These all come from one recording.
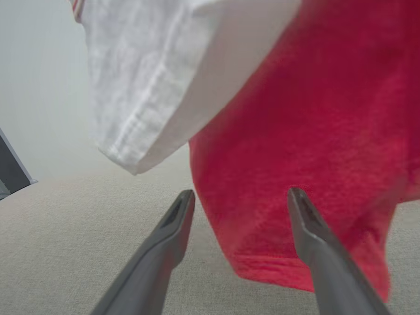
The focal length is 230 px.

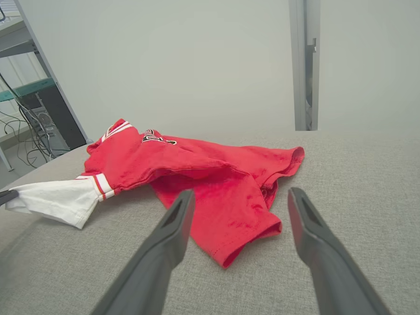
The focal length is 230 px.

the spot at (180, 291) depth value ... 19.3 centimeters.
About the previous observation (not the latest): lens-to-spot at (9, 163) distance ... 170.7 centimeters.
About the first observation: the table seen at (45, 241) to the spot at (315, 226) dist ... 39.9 centimeters.
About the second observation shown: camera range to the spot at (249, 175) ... 25.9 centimeters.
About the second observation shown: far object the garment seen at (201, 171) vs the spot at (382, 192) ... The garment seen at (201, 171).
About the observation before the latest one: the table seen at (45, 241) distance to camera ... 35.0 centimeters.
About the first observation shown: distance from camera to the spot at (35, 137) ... 98.9 centimeters.
